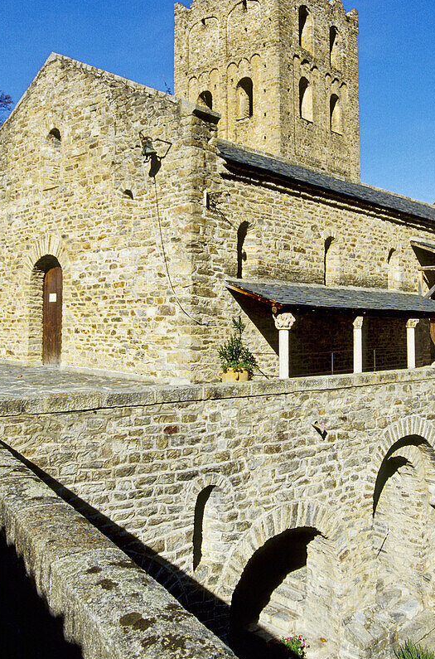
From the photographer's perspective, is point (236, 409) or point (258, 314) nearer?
point (236, 409)

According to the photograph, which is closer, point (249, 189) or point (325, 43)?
point (249, 189)

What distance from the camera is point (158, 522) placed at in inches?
284

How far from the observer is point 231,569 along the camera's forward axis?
7957 millimetres

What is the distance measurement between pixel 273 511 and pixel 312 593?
2.53 metres

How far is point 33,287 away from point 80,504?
8276mm

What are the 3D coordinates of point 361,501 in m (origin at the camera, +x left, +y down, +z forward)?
(-2.58, 3.04, 9.88)

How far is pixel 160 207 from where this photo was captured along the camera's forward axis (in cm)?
1018

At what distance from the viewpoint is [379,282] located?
15.3m

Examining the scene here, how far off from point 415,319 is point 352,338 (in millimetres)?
1802

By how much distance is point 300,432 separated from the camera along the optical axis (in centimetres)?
881

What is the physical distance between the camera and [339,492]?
947 cm

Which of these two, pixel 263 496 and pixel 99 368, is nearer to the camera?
pixel 263 496

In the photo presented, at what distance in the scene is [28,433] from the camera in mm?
6162

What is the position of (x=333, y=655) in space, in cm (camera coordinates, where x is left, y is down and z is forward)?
(-196, 545, 950)

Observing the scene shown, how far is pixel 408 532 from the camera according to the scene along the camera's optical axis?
11.9m

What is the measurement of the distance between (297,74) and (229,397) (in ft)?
66.4

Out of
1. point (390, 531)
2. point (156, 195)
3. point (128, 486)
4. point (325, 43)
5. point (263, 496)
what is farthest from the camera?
point (325, 43)

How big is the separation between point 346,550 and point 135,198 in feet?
24.7

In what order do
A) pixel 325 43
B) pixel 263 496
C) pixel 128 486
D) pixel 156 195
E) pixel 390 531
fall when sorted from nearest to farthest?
1. pixel 128 486
2. pixel 263 496
3. pixel 156 195
4. pixel 390 531
5. pixel 325 43

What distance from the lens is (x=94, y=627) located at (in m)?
2.13

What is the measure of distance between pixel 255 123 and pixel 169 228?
15.1m

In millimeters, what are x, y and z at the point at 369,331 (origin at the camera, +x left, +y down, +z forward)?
(-4118, 58, 14657)
